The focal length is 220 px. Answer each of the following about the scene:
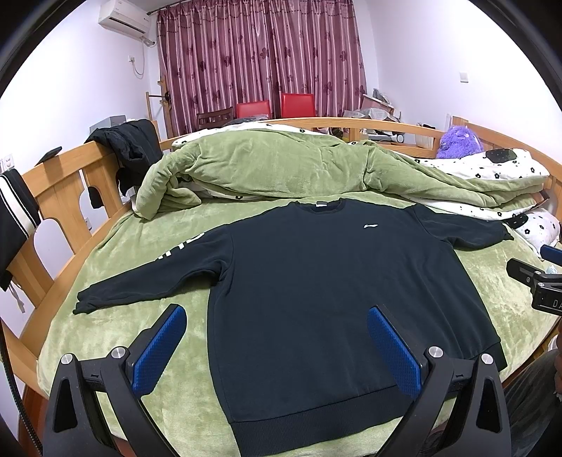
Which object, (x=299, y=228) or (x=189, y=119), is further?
(x=189, y=119)

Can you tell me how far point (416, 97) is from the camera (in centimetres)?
137.3

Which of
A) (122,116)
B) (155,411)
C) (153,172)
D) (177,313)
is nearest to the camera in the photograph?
(177,313)

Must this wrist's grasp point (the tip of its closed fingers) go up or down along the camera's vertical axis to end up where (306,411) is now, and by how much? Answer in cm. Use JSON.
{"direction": "down", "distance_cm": 17.9}

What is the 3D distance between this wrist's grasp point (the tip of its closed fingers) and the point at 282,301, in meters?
0.265

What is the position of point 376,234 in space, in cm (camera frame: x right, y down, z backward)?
(26.2, -2.8, -53.3)

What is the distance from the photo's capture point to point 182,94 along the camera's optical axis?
186.5 centimetres

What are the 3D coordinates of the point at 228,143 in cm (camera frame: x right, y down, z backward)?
(-18.8, -38.6, -75.0)

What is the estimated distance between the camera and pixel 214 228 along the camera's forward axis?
0.614m

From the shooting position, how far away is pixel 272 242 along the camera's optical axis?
1.732 feet

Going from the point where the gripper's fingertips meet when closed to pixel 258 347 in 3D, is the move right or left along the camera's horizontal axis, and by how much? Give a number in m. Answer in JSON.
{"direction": "left", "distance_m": 0.029}

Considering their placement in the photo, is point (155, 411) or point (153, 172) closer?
point (155, 411)

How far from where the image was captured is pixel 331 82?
6.309 feet

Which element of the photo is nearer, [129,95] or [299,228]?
[299,228]

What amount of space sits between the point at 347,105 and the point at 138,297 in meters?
2.715

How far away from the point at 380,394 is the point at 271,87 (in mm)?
2554

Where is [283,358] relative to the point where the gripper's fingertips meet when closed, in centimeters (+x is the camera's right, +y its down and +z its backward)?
(0.9, 13.4, -16.0)

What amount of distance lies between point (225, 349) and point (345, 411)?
202 mm

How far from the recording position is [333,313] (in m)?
0.351

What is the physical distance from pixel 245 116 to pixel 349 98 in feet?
4.150

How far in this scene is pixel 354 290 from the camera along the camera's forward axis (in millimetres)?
390

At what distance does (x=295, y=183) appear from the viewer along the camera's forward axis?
2.503 ft

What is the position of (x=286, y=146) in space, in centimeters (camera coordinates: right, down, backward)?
(3.8, -40.5, -82.3)

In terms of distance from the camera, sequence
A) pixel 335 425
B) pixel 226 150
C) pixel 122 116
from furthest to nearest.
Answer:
pixel 122 116 → pixel 226 150 → pixel 335 425

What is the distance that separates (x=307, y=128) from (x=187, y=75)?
6.218ft

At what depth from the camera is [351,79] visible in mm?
1894

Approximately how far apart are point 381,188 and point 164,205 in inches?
33.92
